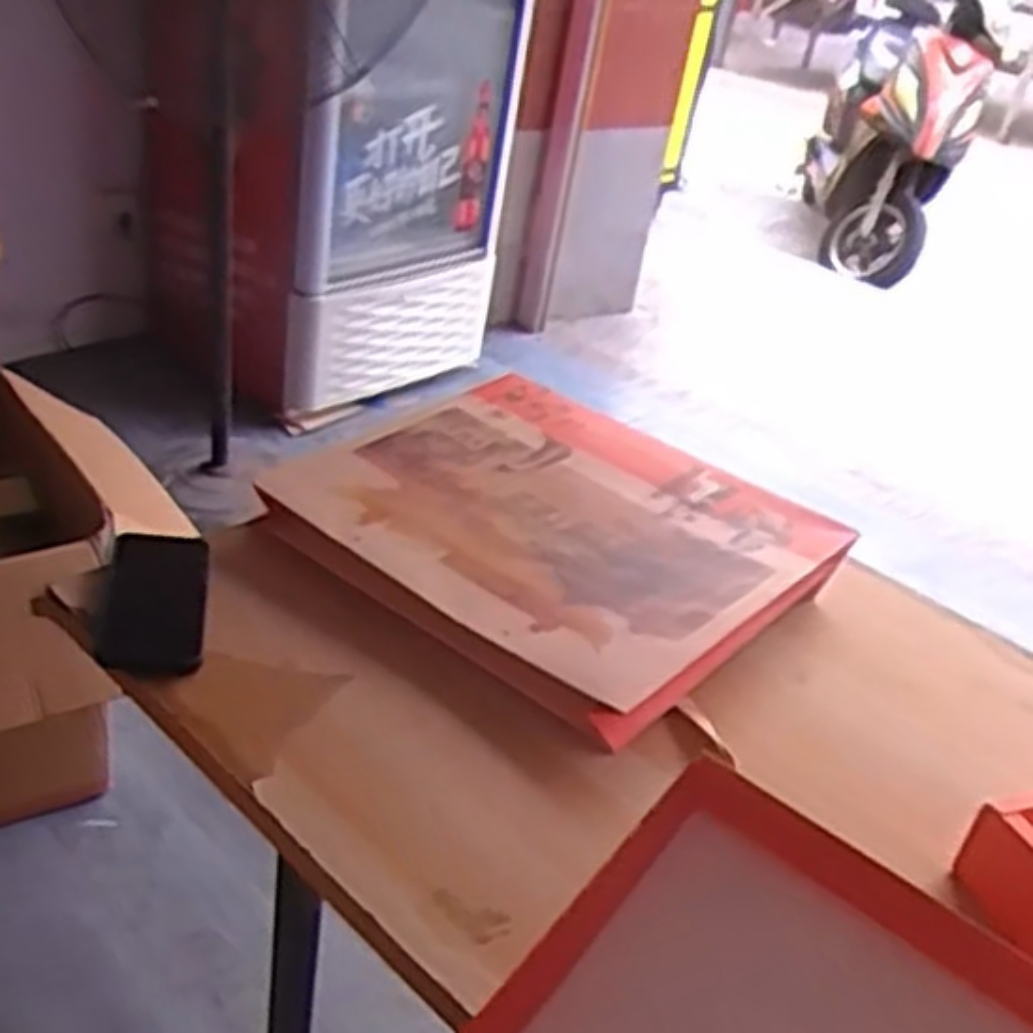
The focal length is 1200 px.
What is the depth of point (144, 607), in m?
0.891
